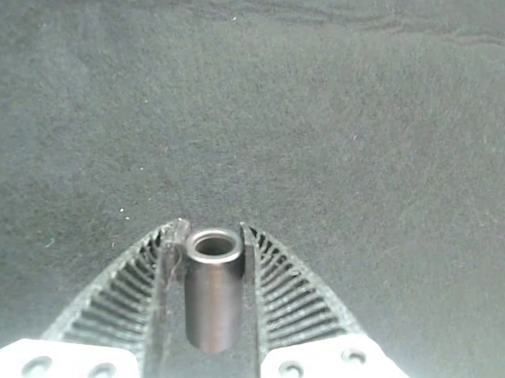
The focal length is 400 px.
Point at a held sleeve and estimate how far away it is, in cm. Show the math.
Position in the image: (212, 295)
Edges: (214, 228), (214, 353)
Size in pixels = 353 - 228 = 125 px
True size ≈ 3.9 cm
Distance = focal length * true size / size in pixels = 400 * 3.9 / 125 = 12.5 cm
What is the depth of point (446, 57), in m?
0.334
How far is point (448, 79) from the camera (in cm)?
32.5
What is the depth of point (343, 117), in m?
0.260
